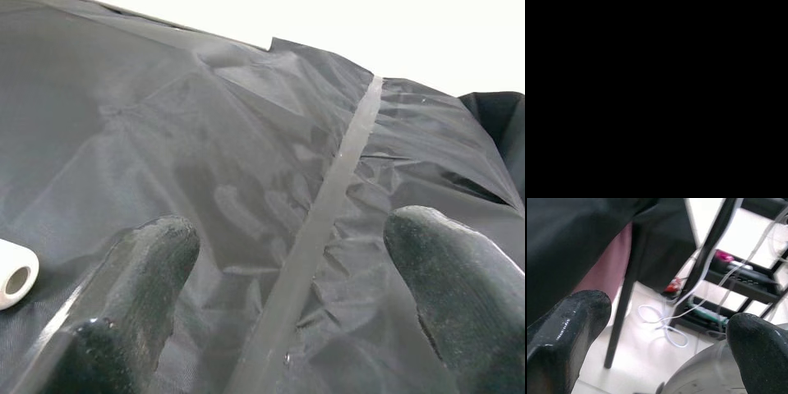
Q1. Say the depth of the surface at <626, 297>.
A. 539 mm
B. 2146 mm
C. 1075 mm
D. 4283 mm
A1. A.

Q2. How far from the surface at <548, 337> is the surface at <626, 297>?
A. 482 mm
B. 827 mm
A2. A.

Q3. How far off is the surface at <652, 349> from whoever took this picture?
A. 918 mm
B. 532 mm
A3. A.

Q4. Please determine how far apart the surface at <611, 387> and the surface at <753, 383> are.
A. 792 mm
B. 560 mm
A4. A.

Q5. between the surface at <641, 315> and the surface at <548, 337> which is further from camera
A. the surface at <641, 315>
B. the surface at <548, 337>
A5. A.

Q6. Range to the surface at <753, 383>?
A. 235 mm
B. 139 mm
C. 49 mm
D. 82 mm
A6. D.

